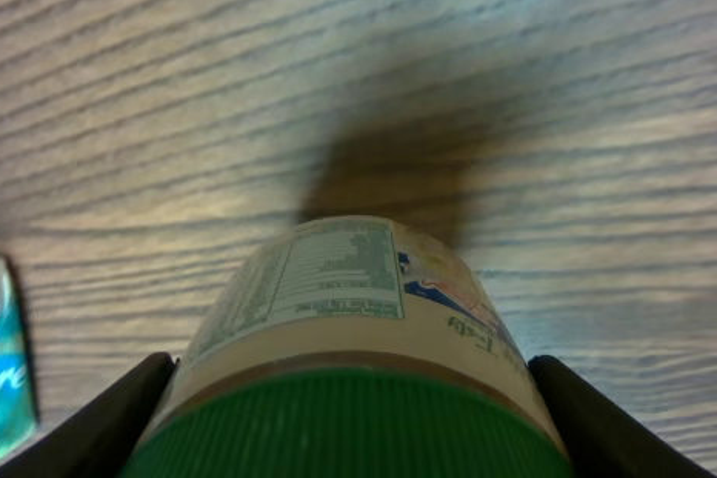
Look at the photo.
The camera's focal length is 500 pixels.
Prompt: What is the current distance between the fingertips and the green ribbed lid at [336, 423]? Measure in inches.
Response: 1.5in

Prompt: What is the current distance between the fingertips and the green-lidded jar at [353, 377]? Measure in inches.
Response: 1.3in

